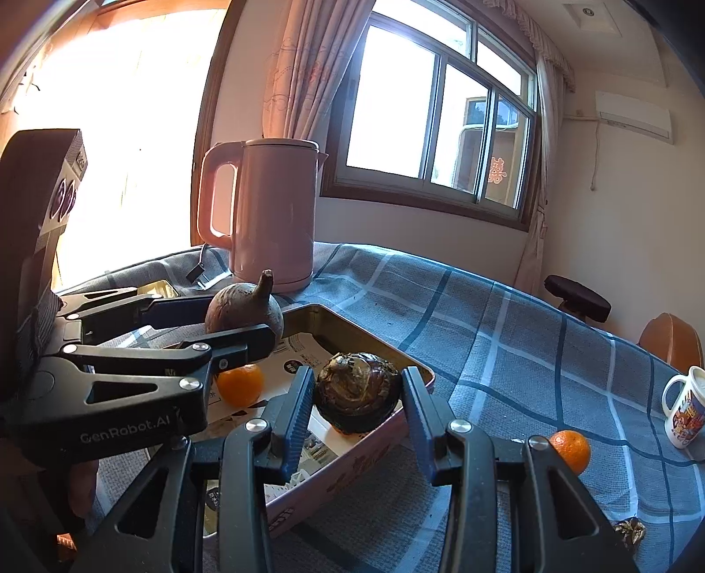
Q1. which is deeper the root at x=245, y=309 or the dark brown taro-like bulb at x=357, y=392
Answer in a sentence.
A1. It would be the root.

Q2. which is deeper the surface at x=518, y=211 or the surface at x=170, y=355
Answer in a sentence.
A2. It would be the surface at x=518, y=211.

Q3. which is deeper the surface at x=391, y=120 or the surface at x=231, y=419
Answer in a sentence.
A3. It would be the surface at x=391, y=120.

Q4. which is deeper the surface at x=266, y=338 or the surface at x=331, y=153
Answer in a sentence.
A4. It would be the surface at x=331, y=153.

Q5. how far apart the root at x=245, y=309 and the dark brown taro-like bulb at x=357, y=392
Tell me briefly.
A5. Just about 7.7 centimeters.

